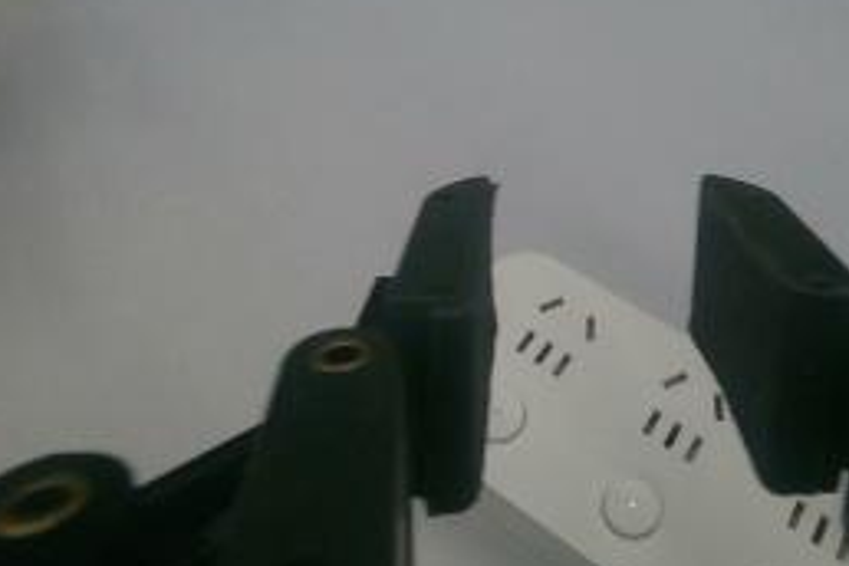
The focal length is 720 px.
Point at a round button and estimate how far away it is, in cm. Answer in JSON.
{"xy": [630, 498], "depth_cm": 18.3}
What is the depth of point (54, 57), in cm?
32.8
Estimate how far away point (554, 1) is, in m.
0.36
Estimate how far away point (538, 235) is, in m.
0.27
